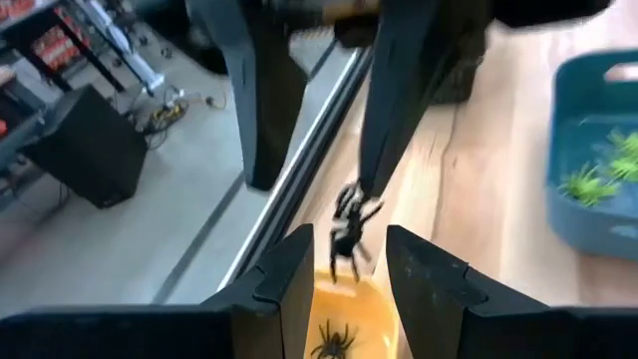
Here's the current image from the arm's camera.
With pixel x increasing to the right, is the image centre's x minus the lime green spider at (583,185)'s x-coordinate negative or positive?
negative
Would a rightward sideways sweep of the gripper, in the camera's view, be the direction that could clip the lime green spider?
yes
